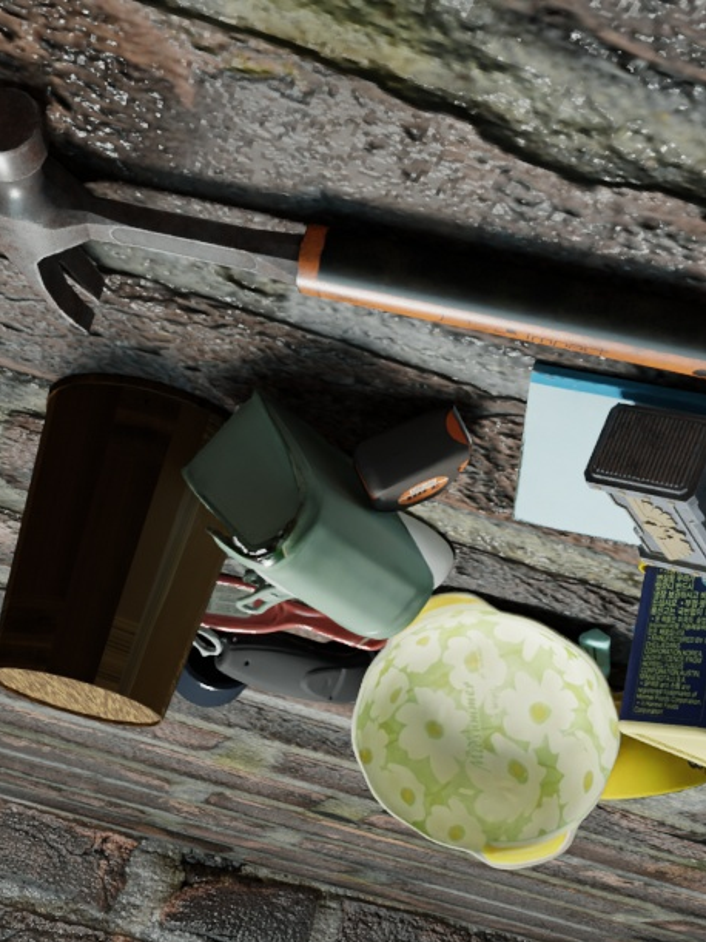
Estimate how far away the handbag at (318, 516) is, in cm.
75.0
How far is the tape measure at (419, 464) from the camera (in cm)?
73.0
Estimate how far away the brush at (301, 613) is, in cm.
107.1
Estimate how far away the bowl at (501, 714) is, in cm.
102.6
